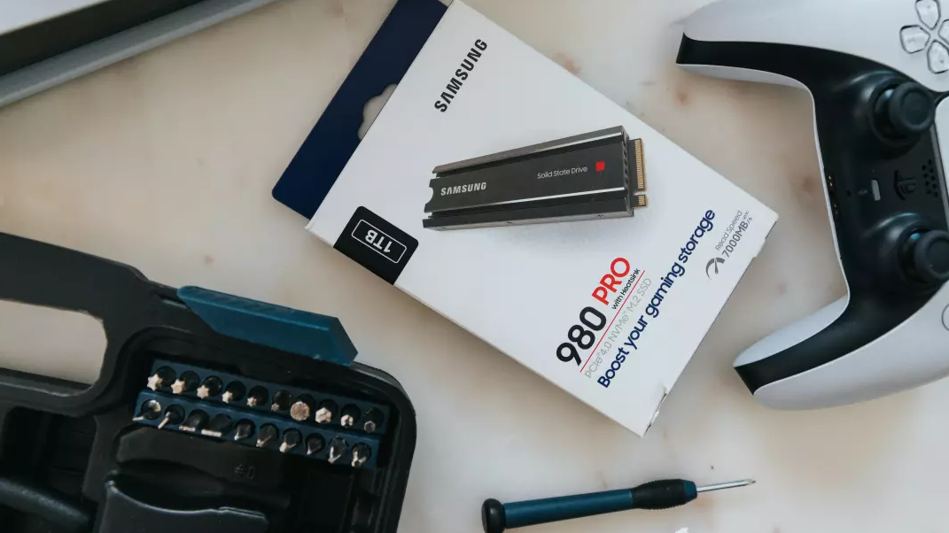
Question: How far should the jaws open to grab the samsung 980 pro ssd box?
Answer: About 101 millimeters, judging by the image.

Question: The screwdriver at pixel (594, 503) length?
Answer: Around 104 millimeters long.

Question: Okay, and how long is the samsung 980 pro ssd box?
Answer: Probably 165 millimeters.

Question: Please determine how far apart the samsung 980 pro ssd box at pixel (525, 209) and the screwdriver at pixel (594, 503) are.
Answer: Around 115 millimeters, point to point.

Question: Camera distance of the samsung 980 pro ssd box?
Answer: Maybe 367 millimeters.

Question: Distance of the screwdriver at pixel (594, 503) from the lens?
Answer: Roughly 377 millimeters from the viewpoint.

